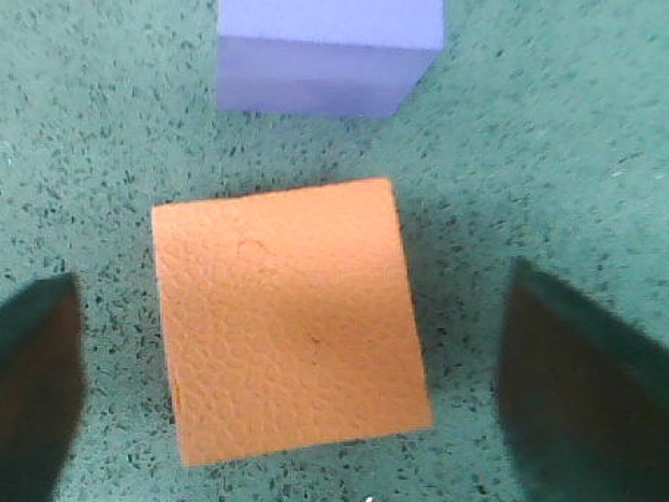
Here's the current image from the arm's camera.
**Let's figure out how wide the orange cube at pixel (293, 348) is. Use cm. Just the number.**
5.8

